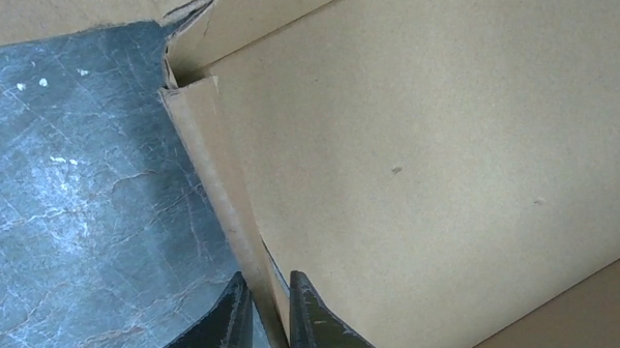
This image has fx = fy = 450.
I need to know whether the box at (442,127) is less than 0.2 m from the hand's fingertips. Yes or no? Yes
